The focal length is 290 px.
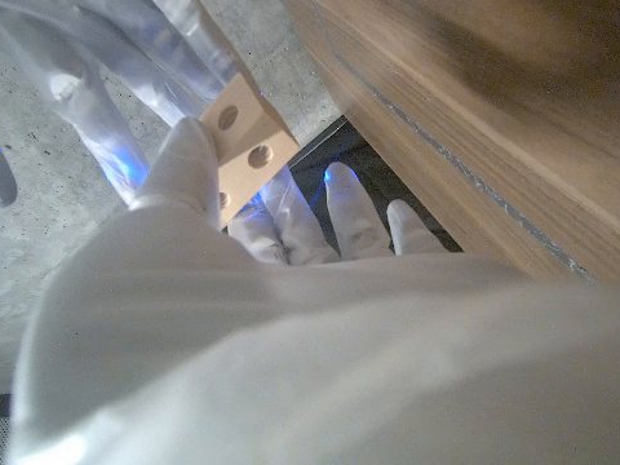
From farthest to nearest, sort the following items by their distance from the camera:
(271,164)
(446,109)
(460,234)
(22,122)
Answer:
(22,122) > (460,234) > (446,109) > (271,164)

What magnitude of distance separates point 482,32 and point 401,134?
0.821ft

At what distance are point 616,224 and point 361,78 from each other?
330 mm

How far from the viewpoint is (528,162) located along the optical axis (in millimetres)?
189

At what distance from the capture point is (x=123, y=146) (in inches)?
5.70

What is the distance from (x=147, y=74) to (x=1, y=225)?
0.791m

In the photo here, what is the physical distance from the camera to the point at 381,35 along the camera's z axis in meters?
0.271

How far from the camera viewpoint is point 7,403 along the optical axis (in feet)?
3.618

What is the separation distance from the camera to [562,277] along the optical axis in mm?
241

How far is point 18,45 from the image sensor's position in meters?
0.130

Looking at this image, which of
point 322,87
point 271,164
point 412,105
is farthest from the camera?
point 322,87

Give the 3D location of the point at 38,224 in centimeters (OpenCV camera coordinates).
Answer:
(-64.5, -1.8, 69.5)

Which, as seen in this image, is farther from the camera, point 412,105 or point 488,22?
point 412,105

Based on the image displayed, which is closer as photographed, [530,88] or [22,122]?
[530,88]

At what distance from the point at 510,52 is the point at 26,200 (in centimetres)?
88.4

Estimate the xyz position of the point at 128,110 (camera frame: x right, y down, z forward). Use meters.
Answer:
(-0.371, -0.229, 0.602)

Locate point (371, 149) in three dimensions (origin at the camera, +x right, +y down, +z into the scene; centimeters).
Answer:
(14.4, -17.8, 67.7)

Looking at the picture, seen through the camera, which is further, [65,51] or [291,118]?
[291,118]

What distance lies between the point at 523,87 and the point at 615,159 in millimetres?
53

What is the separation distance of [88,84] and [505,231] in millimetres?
343

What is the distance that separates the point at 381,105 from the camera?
0.400 meters

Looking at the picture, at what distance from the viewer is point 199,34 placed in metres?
0.150

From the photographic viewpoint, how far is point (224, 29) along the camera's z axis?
577mm
